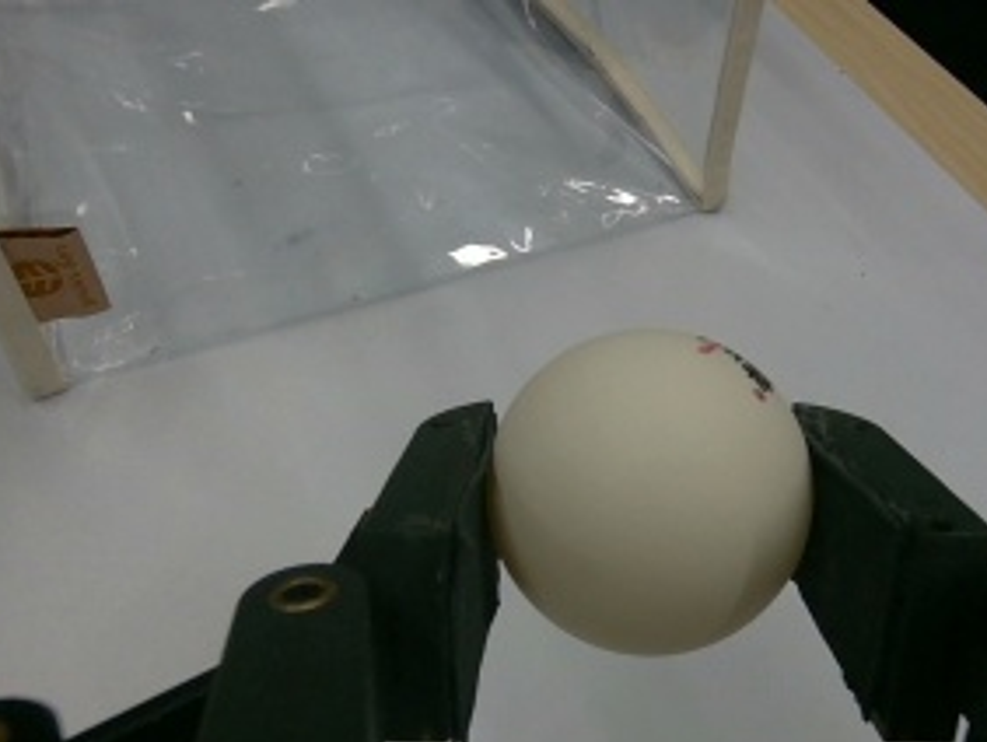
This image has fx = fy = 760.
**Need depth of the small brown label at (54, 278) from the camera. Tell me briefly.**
195 mm, roughly.

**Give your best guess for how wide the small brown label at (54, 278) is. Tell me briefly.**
Maybe 20 mm.

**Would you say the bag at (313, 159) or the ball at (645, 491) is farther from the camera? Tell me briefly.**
The bag is further away.

